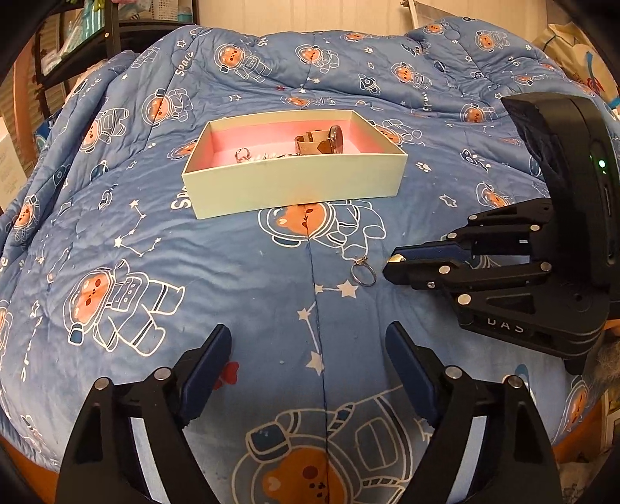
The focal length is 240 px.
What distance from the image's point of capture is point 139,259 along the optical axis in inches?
6.35

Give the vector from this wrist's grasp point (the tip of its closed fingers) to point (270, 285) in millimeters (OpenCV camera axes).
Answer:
(-25, -20, 20)

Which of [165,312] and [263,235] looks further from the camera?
[263,235]

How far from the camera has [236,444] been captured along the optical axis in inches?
3.29

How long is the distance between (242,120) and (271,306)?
0.817ft

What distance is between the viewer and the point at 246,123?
0.264 metres

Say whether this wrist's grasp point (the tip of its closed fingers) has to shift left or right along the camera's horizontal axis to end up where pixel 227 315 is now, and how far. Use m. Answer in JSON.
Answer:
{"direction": "left", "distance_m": 0.048}

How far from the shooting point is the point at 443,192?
8.85 inches

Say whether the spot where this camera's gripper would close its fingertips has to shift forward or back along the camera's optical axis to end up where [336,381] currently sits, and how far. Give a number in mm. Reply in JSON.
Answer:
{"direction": "back", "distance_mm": 21}

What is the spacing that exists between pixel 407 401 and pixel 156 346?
0.144m

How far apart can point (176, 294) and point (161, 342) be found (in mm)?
36

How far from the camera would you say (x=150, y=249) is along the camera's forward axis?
0.553 ft

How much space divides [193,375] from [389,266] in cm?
13.3

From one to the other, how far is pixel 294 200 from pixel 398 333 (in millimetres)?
147

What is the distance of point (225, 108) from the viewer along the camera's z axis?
1.263 ft

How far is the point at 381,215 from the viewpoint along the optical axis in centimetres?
19.9

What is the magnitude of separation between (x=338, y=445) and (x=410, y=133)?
39.9 centimetres

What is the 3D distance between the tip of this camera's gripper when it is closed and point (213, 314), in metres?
0.058

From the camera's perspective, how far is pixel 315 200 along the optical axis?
210 mm

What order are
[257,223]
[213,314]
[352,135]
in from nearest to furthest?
1. [213,314]
2. [257,223]
3. [352,135]

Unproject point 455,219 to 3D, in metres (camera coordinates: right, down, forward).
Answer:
(0.141, -0.040, 0.195)

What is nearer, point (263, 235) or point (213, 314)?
point (213, 314)

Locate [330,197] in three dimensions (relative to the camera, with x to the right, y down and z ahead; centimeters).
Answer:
(1.9, -5.8, 21.1)

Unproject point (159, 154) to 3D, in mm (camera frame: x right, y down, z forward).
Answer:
(-238, -169, 296)

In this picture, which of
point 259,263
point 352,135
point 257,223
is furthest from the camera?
point 352,135

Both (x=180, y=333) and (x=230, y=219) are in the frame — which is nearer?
(x=180, y=333)

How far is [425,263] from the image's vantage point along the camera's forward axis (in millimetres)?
135
